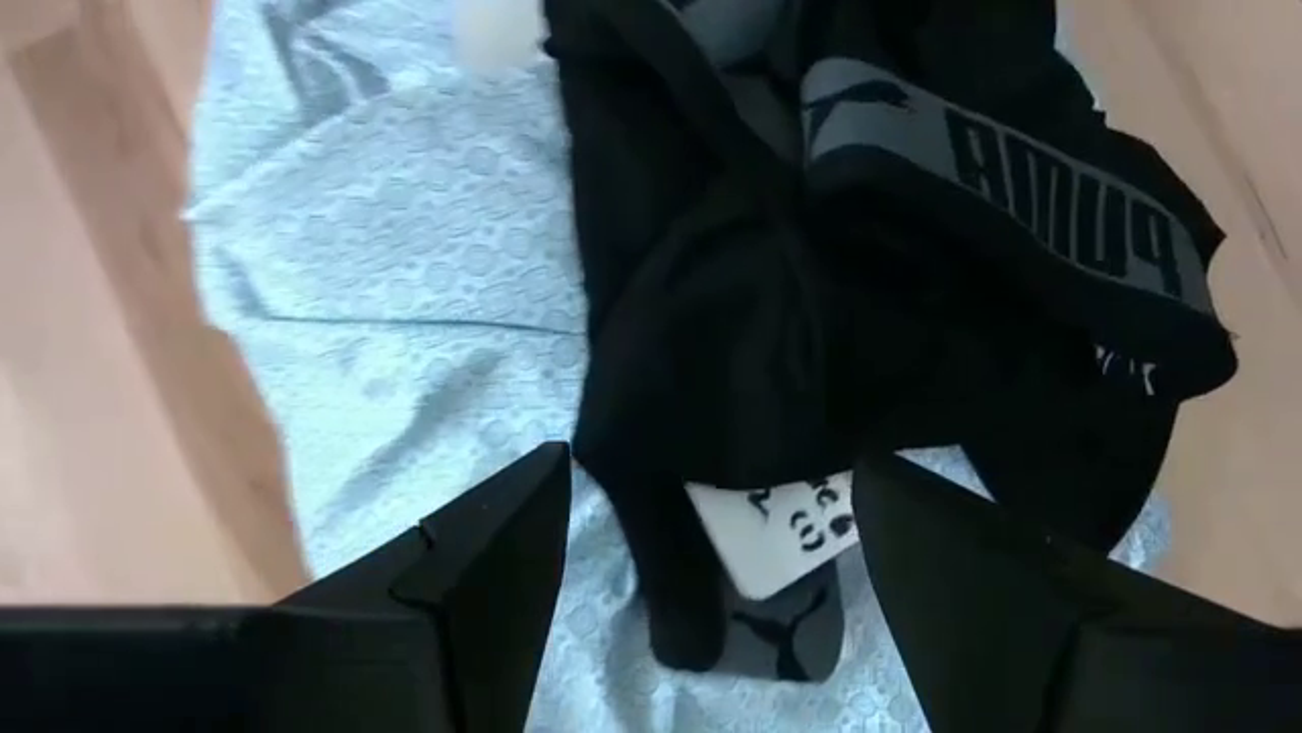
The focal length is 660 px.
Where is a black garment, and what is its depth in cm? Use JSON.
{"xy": [865, 286], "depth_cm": 14.1}
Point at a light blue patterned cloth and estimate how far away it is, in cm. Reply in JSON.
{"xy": [387, 263], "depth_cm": 16.2}
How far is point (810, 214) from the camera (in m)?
0.136
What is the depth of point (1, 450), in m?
0.220
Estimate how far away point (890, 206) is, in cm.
13.2
